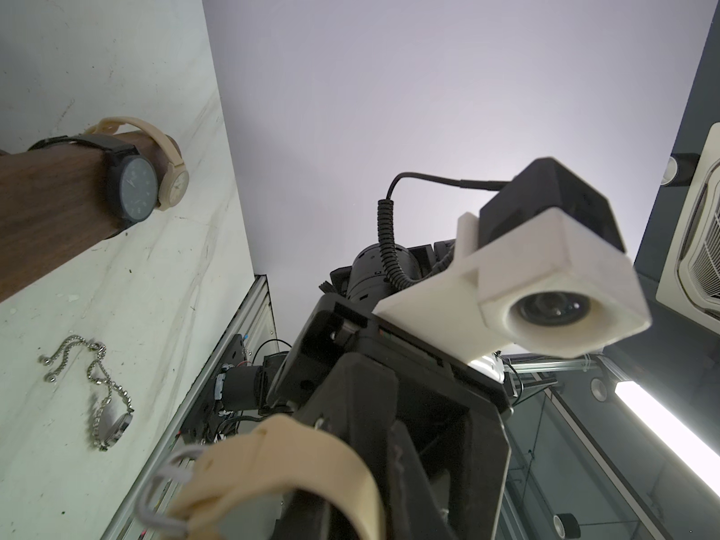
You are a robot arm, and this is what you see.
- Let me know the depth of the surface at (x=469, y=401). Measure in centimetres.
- 12.6 cm.
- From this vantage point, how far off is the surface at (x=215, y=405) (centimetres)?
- 45.6 cm.
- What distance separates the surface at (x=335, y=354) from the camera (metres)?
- 0.136 m.
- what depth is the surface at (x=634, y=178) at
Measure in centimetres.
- 67.9 cm.
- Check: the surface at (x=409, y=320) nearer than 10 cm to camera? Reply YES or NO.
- NO.
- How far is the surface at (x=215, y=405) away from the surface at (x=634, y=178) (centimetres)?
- 95.3 cm.
